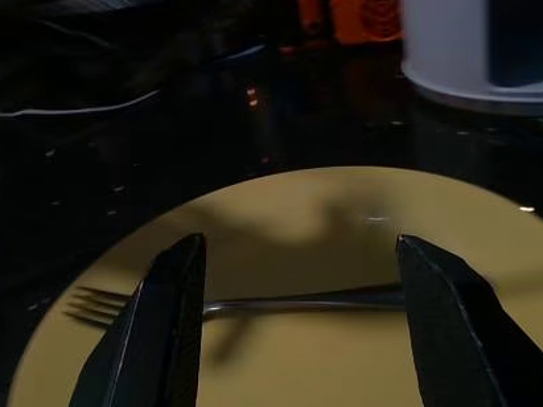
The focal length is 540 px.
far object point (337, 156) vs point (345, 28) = point (345, 28)
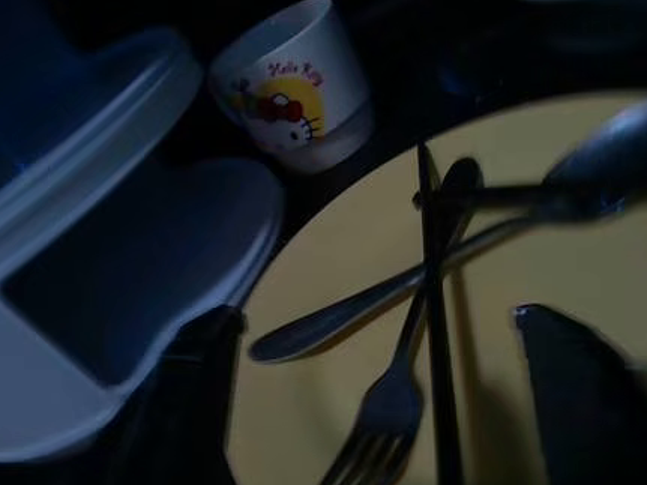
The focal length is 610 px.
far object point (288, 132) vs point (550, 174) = point (288, 132)
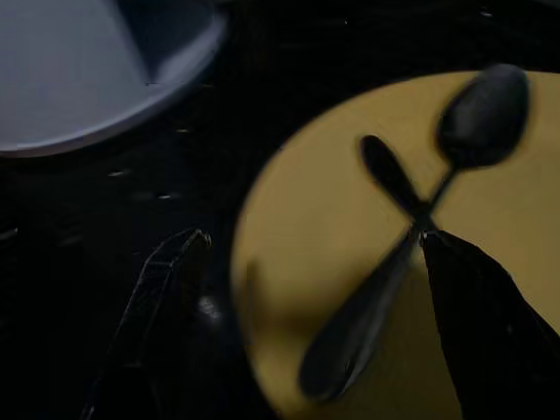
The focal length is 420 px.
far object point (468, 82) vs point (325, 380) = point (468, 82)
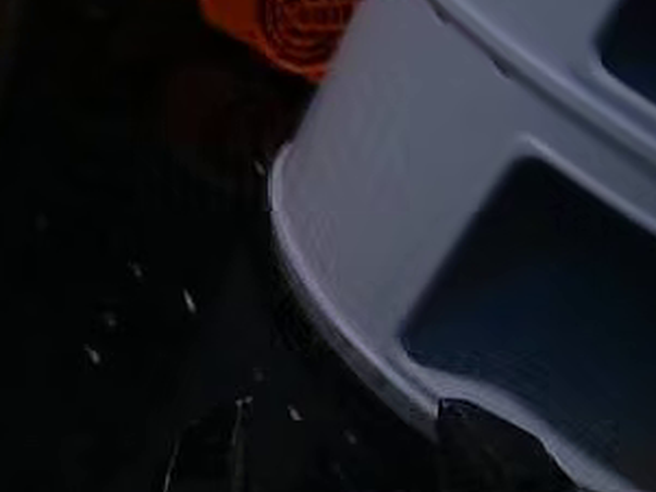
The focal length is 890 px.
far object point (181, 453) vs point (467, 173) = point (467, 173)
